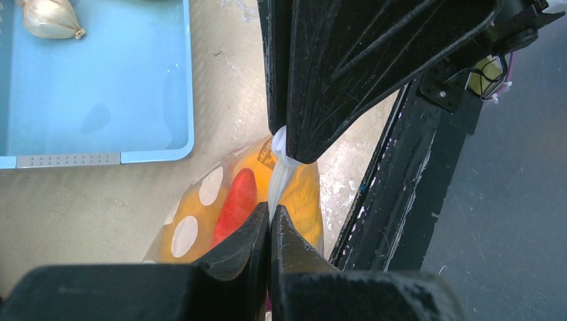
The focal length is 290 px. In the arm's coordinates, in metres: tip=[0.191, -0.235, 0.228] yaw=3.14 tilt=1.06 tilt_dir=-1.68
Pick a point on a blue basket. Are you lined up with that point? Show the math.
Blue basket: pixel (97, 90)
Spot straight below the gripper: (248, 217)
Error right in the image ≈ -0.184 m
Error up in the image ≈ 0.146 m
Image right, in the arm's axes = (cos(yaw), sin(yaw)) = (cos(3.14), sin(3.14)) = (-1.000, 0.002)
Image up, in the arm's axes = (-sin(yaw), cos(yaw)) = (-0.002, -1.000)
Move = error right × image right + error up × image up = -0.184 × (-1.000, 0.002) + 0.146 × (-0.002, -1.000) = (0.184, -0.146) m
Target = tip + move = (0.191, -0.235) + (0.184, -0.146) = (0.375, -0.381) m
Distance to move = √(0.184² + (-0.146)²) = 0.235 m
Lined up (within 0.02 m)? 0.235 ≥ 0.02, so no
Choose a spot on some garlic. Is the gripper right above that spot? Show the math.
Garlic: pixel (50, 18)
Spot straight below the gripper: (248, 217)
Error right in the image ≈ -0.220 m
Error up in the image ≈ 0.207 m
Image right, in the arm's axes = (cos(yaw), sin(yaw)) = (cos(3.14), sin(3.14)) = (-1.000, 0.002)
Image up, in the arm's axes = (-sin(yaw), cos(yaw)) = (-0.002, -1.000)
Move = error right × image right + error up × image up = -0.220 × (-1.000, 0.002) + 0.207 × (-0.002, -1.000) = (0.220, -0.207) m
Target = tip + move = (0.191, -0.235) + (0.220, -0.207) = (0.411, -0.442) m
Distance to move = √(0.220² + (-0.207)²) = 0.302 m
Lined up (within 0.02 m)? 0.302 ≥ 0.02, so no
